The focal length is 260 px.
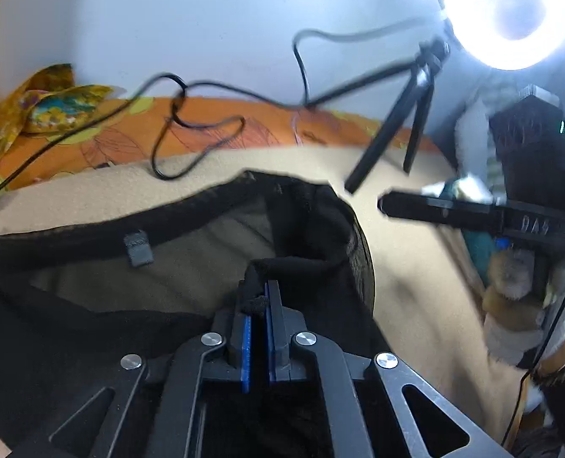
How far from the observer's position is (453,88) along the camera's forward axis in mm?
426

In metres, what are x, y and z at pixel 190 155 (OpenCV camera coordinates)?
(-0.062, -0.050, 0.164)

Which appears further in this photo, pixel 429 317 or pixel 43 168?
pixel 429 317

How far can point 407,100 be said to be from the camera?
0.206 meters

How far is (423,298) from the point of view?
192 millimetres

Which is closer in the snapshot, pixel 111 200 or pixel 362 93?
pixel 111 200

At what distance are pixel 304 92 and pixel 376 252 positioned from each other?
19.3cm

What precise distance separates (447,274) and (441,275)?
13 mm

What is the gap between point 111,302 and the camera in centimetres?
10.3

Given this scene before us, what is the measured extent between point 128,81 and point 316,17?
6.87 inches

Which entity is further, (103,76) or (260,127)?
(260,127)

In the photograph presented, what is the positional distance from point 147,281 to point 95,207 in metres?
0.051

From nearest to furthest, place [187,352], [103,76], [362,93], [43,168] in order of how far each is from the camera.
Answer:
[187,352]
[43,168]
[103,76]
[362,93]

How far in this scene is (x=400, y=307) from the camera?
17.6 centimetres

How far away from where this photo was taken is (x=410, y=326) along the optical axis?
0.170m

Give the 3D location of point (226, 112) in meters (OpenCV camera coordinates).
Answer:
(-0.047, -0.101, 0.205)

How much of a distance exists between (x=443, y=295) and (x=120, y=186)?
0.899 ft

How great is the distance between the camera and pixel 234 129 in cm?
19.8

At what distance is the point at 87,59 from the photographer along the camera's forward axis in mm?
119

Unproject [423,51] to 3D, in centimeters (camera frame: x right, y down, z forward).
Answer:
(15.1, -18.0, 19.3)

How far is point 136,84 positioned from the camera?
0.161m

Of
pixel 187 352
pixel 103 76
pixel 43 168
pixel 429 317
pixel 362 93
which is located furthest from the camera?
pixel 362 93

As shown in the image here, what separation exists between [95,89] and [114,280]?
148 millimetres
